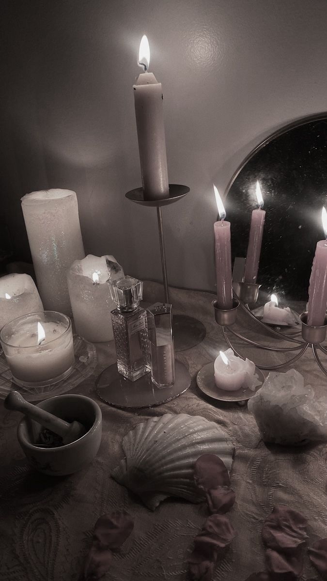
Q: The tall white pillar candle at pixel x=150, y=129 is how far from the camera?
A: Roughly 0.726m.
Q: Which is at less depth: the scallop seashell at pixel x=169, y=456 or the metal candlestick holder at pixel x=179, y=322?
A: The scallop seashell.
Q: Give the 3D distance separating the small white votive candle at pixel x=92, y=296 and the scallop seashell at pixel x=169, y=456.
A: Somewhere around 0.246m.
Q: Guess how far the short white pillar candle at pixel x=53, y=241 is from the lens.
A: That's 0.875m.
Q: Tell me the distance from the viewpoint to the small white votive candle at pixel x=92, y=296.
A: 0.815m from the camera.
